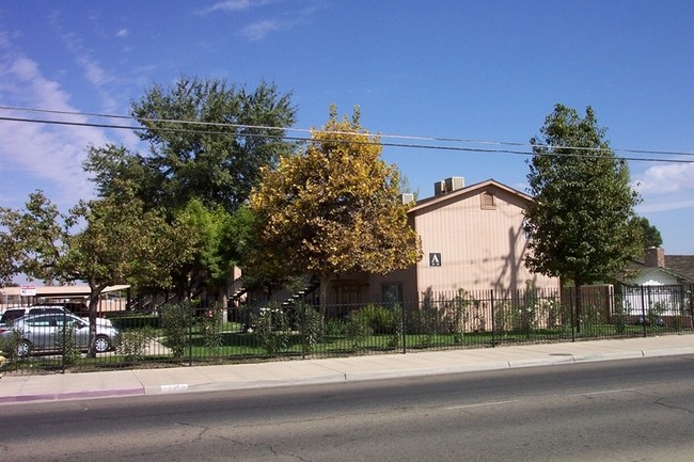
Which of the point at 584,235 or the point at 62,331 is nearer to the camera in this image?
the point at 62,331

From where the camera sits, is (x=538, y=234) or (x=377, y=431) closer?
(x=377, y=431)

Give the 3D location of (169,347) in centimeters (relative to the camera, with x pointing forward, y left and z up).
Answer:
(1759, 481, -315)

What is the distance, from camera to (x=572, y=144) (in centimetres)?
2450

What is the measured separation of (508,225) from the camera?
97.3 ft

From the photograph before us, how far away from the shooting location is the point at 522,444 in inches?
300

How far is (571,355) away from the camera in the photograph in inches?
712

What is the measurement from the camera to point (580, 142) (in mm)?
24516

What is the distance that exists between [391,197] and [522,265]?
925 centimetres

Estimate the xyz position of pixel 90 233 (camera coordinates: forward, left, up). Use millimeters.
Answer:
(17422, 6882, -57)

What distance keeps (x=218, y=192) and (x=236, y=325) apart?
80.8 ft

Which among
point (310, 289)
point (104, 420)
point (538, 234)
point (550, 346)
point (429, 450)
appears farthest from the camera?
point (310, 289)

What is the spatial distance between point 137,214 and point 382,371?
848cm

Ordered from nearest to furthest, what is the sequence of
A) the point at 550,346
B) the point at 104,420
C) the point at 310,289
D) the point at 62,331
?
the point at 104,420, the point at 62,331, the point at 550,346, the point at 310,289

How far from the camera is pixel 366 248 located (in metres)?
22.1

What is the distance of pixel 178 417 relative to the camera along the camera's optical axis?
33.7 ft

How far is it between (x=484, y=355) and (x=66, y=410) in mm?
11236

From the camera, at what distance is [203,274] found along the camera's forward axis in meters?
39.0

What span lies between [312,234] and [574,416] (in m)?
13.7

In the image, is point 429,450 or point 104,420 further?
point 104,420

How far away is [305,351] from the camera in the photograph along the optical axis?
61.4 ft

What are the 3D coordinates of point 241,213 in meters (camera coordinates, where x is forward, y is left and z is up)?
(36.00, 5.82, 0.95)

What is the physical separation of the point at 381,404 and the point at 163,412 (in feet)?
12.0
